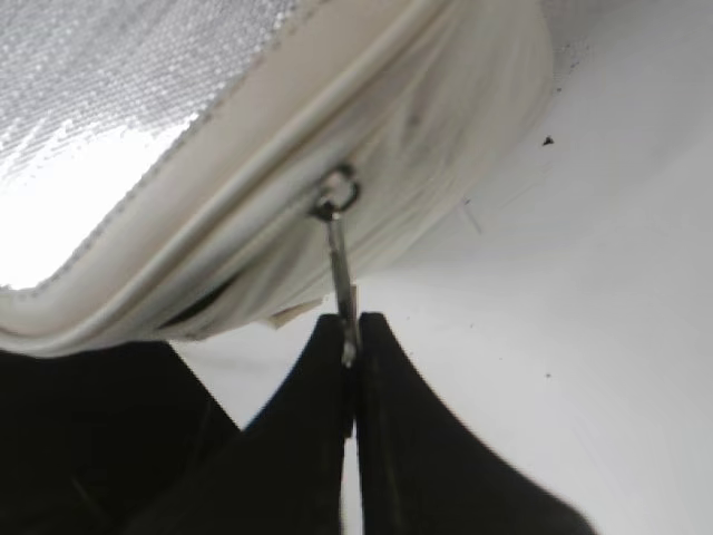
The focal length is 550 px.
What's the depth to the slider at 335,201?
10.6 cm
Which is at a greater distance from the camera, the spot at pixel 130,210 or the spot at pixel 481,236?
the spot at pixel 481,236
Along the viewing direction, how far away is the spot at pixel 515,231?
20.4 cm
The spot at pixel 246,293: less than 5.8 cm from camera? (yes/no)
no
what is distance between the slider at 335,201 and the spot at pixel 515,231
11.6 cm
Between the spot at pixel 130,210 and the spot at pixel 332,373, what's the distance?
4.2 cm
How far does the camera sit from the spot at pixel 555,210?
19.8 cm
